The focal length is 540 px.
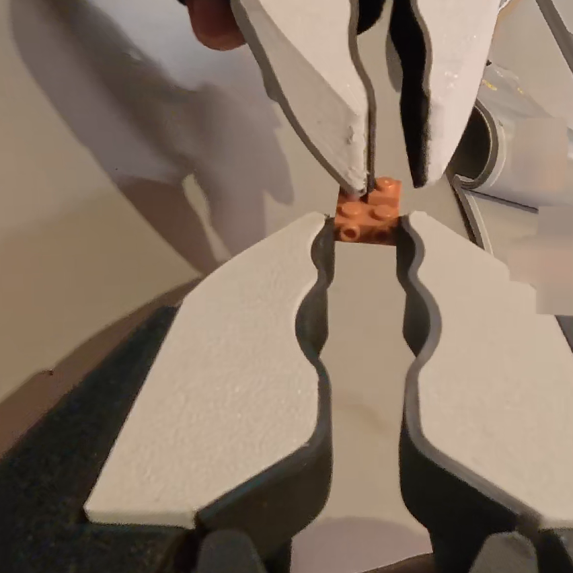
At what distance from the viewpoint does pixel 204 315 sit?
0.10 metres

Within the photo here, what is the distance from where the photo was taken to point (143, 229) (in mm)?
191

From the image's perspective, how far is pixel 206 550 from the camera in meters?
0.06

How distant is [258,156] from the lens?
0.766 feet

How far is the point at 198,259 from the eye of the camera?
0.20 meters

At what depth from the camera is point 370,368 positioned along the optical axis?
0.21m

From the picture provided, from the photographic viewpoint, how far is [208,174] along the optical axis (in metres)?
0.22

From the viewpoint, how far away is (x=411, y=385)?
8.0 centimetres

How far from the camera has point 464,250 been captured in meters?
0.11

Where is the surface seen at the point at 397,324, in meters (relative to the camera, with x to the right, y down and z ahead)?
(0.049, 0.015, 0.227)

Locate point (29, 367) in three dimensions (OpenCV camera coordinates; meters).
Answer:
(-0.065, 0.020, 0.157)
